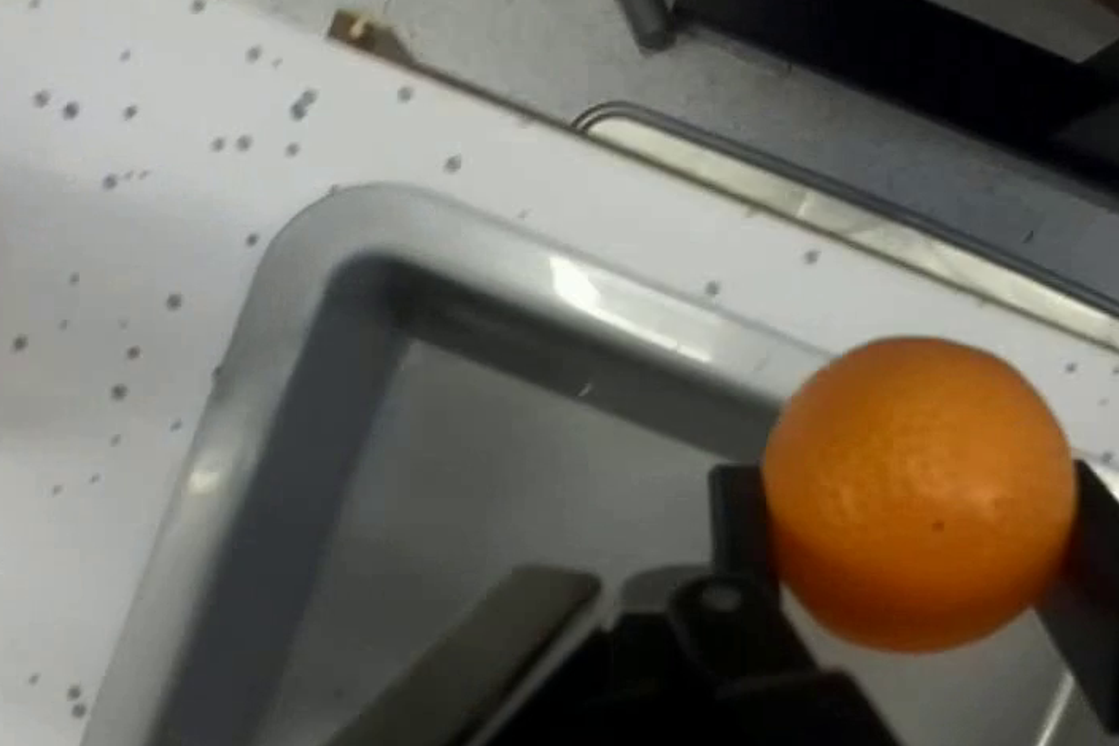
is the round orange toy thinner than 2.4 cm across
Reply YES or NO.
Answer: NO
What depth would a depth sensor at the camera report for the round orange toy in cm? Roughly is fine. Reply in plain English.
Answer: From the lens, the round orange toy is about 15 cm away.
